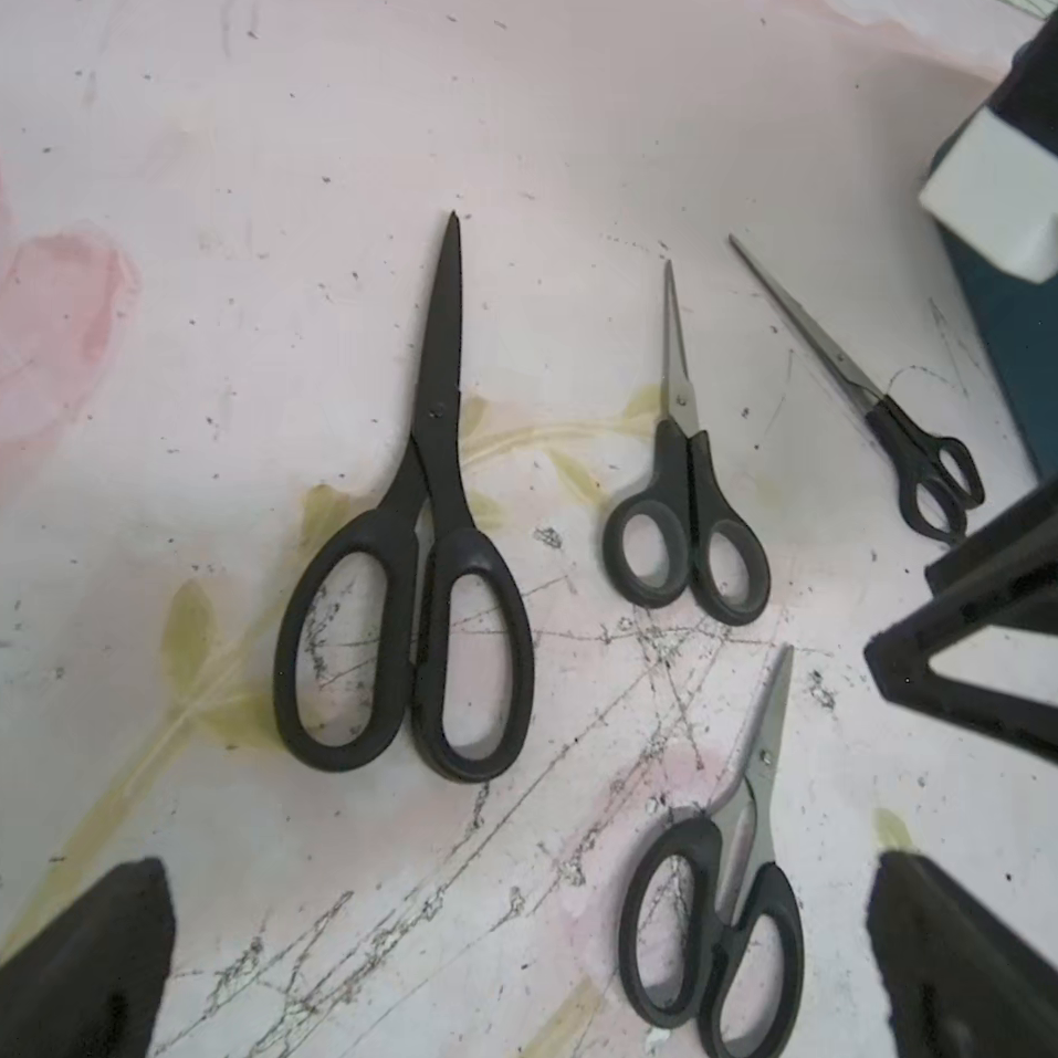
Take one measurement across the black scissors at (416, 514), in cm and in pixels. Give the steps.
Real size ≈ 13.9 cm
Edge pixels: (398, 730), (437, 266)
Size in the image = √((437 - 398)² + (730 - 266)²) = 466 px
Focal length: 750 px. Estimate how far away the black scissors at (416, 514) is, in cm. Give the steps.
Depth = focal length · real size / size in the image = 750 · 13.9 / 466 = 22.4 cm
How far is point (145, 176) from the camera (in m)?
0.227
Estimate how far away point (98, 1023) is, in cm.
8.3
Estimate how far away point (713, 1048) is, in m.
0.197
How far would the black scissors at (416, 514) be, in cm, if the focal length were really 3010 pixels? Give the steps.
Depth = focal length · real size / size in the image = 3010 · 13.9 / 466 = 89.8 cm
